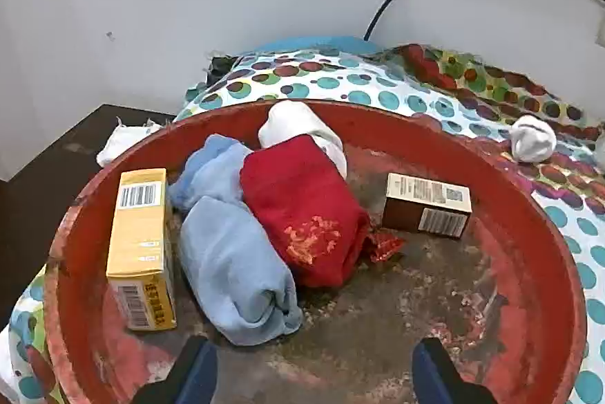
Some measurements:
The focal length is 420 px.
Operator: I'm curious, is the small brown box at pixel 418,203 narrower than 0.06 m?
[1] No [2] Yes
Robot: 2
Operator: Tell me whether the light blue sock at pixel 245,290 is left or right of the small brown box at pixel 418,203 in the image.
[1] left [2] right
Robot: 1
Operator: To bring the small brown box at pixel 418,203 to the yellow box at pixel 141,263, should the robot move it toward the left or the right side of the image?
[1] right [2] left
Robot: 2
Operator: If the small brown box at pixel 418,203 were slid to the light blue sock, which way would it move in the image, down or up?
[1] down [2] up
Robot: 1
